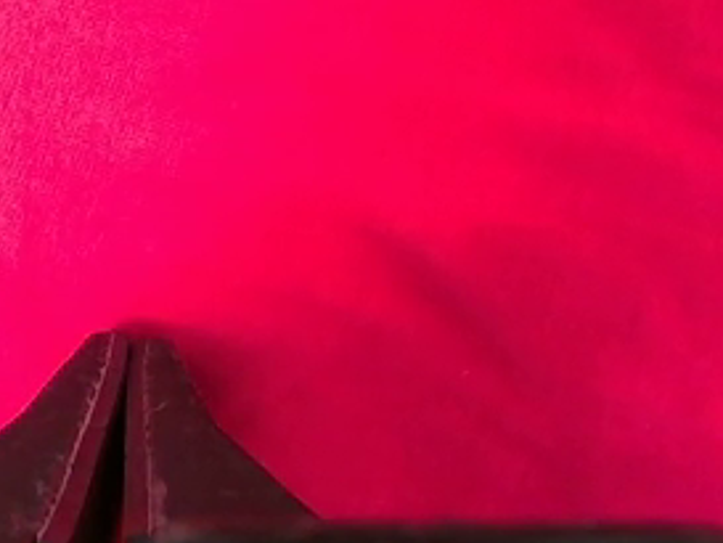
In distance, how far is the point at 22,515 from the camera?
0.082 metres

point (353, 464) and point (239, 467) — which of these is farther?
point (353, 464)

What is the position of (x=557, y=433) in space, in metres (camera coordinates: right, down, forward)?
(0.025, 0.021, 0.144)

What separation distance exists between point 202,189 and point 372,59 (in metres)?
0.028

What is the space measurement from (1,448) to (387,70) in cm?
6.9

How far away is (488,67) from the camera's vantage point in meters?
0.134

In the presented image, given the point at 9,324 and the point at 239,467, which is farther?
the point at 9,324

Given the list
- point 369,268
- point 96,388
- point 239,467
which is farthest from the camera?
point 369,268

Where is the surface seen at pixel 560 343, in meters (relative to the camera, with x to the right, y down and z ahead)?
(0.025, 0.009, 0.141)

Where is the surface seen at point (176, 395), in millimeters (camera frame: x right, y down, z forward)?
(-21, 14, 115)

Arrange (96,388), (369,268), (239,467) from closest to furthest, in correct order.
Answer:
(239,467) < (96,388) < (369,268)

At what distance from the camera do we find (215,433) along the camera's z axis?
0.104 meters

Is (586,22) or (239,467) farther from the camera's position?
(586,22)

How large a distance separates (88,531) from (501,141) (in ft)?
0.238

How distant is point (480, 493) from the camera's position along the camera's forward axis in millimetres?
147

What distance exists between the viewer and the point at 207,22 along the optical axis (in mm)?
133

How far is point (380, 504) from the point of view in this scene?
0.488ft

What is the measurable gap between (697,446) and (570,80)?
0.163 ft

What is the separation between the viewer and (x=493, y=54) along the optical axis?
133mm

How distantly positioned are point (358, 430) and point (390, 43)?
0.173 ft

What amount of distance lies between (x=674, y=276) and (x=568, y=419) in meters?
0.023

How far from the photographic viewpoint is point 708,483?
0.471 feet

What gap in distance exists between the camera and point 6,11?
0.438 feet
